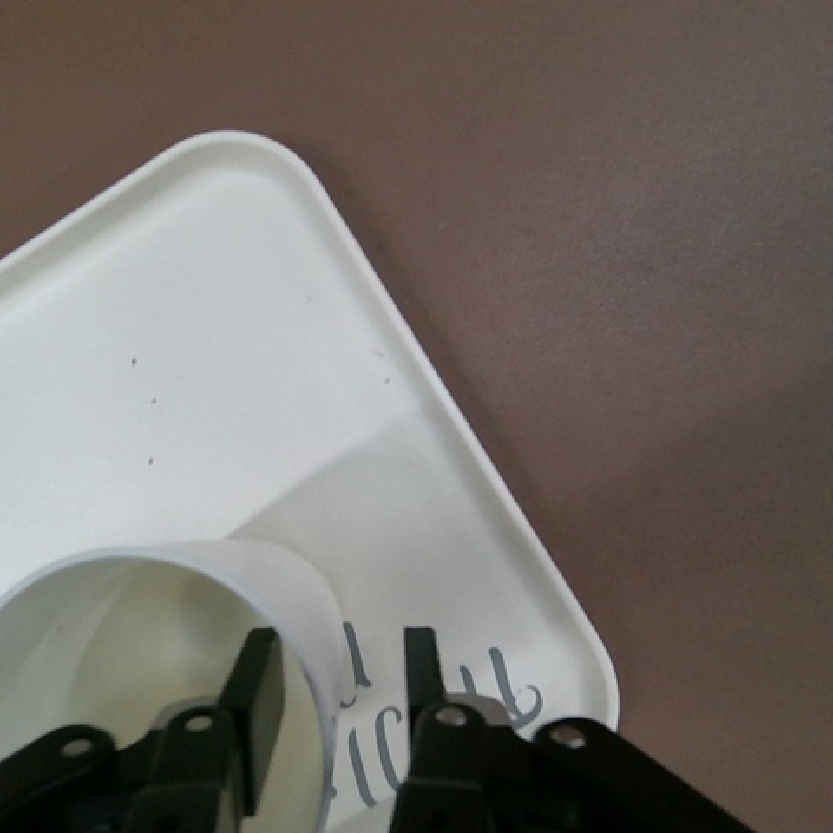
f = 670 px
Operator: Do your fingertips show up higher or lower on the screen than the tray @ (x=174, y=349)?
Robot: The fingertips are lower in the picture.
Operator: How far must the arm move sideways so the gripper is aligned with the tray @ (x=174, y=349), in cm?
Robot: The horizontal offset in the image from the tool tip to the tray @ (x=174, y=349) is 5.4 centimeters left.
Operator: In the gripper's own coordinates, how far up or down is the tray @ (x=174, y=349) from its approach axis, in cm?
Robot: The TCP, moving up or down in the gripper's own frame to center on the tray @ (x=174, y=349), needs to go 7.6 centimeters up.
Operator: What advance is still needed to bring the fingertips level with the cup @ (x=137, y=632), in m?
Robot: The along-axis distance from the fingertips to the cup @ (x=137, y=632) works out to 0.032 meters.
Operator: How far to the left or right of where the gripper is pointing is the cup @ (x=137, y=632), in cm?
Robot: Compared with the fingertips, the cup @ (x=137, y=632) sits off to the side by 6.1 centimeters left.
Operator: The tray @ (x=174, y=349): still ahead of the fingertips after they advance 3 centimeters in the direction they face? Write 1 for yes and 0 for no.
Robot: 1
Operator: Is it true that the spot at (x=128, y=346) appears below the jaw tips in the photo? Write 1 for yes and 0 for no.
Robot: 0.
